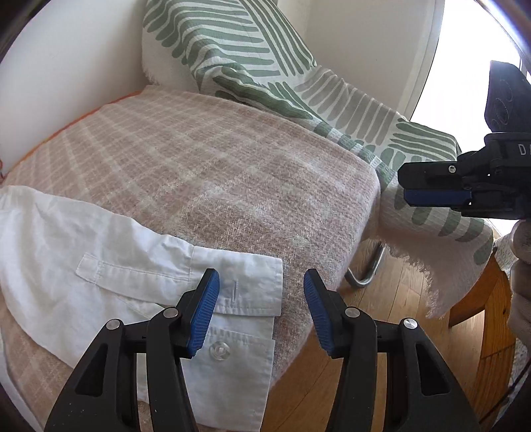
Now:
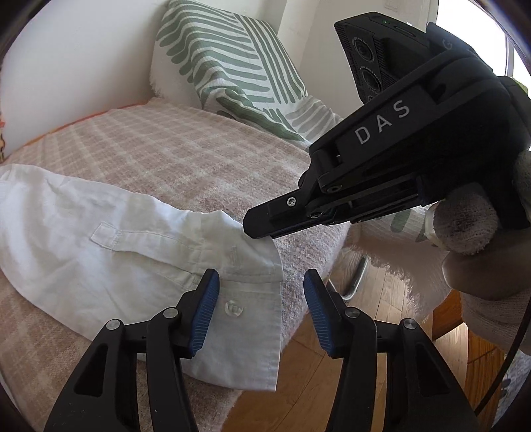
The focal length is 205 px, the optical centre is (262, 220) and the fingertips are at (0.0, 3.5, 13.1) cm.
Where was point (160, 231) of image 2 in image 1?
[142, 267]
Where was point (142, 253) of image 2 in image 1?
[126, 294]
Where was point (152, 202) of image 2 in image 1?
[131, 227]
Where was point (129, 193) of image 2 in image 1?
[109, 215]
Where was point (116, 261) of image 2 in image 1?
[101, 298]
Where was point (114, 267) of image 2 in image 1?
[99, 303]
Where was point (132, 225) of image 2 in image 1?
[112, 254]
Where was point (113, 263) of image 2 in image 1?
[98, 299]
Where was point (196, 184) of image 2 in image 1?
[181, 192]
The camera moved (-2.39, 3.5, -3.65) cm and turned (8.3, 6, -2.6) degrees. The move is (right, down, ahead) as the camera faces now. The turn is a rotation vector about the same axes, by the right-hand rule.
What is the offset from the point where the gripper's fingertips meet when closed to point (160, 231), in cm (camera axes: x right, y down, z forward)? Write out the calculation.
Match in image 1: (142, 267)
Lens distortion: too large to triangulate
Depth by eye ≈ 14.5 cm
Right of the camera ≈ -7.9 cm
Down from the camera ≈ 0.8 cm
Offset = (right, down, depth) − fingertips = (-7.9, 0.8, 14.5) − (0.0, 3.5, 13.1) = (-7.9, -2.7, 1.4) cm
Between the fingers? no
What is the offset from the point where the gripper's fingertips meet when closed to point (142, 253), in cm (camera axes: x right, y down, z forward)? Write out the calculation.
Match in image 1: (126, 294)
Lens distortion: too large to triangulate
Depth by eye ≈ 13.0 cm
Right of the camera ≈ -8.8 cm
Down from the camera ≈ 2.4 cm
Offset = (right, down, depth) − fingertips = (-8.8, 2.4, 13.0) − (0.0, 3.5, 13.1) = (-8.8, -1.1, -0.1) cm
Between the fingers? no
